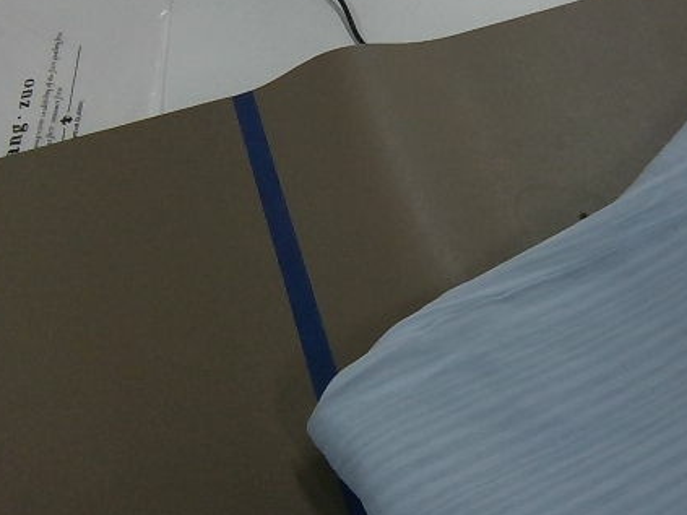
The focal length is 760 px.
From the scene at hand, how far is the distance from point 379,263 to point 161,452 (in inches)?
4.22

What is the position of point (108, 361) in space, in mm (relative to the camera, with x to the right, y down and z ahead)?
(-89, 39, 298)

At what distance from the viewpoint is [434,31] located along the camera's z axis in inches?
20.00

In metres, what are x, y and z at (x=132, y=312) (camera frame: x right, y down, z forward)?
(-0.083, 0.022, 0.308)

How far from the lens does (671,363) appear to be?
275 millimetres

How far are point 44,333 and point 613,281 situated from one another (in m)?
0.22

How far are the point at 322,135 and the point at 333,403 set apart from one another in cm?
13.2

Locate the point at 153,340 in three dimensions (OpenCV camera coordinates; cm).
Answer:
(-7.3, 3.2, 30.1)

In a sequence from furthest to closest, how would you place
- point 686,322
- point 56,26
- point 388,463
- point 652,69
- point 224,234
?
point 56,26 → point 652,69 → point 224,234 → point 686,322 → point 388,463

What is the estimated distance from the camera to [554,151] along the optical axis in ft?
1.07

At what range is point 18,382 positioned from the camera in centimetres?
29.8

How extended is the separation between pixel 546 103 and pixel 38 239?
0.758 ft

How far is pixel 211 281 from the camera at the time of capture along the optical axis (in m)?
0.31

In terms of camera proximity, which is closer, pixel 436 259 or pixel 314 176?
pixel 436 259

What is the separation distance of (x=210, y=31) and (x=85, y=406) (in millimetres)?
318

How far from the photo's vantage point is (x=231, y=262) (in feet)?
1.03

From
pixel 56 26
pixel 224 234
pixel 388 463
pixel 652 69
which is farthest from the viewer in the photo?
pixel 56 26

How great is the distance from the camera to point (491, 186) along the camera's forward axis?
32.1 centimetres

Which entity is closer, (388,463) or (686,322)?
(388,463)

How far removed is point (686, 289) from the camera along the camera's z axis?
0.29 metres

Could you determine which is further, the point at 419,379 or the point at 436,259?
the point at 436,259

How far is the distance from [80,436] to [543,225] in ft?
0.64

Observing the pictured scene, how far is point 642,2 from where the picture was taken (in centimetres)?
36.3
